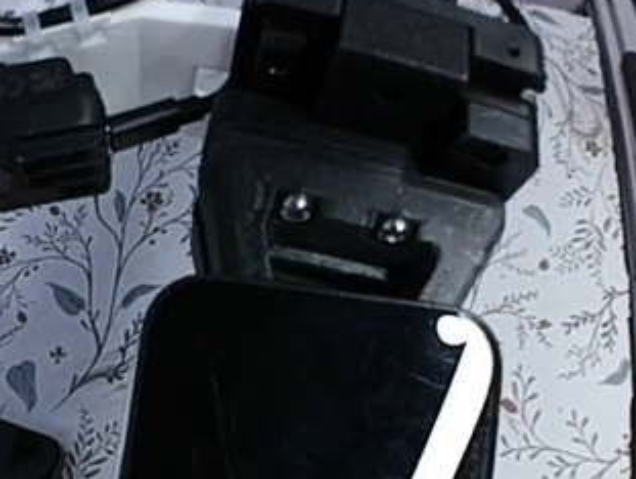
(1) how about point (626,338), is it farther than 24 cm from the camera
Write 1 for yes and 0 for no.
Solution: 1
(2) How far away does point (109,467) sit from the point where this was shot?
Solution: About 34.9 cm from the camera.
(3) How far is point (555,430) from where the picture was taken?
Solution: 37.2 cm, roughly.
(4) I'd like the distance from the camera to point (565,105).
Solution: 53.0 cm.
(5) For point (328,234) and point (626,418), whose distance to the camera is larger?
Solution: point (626,418)
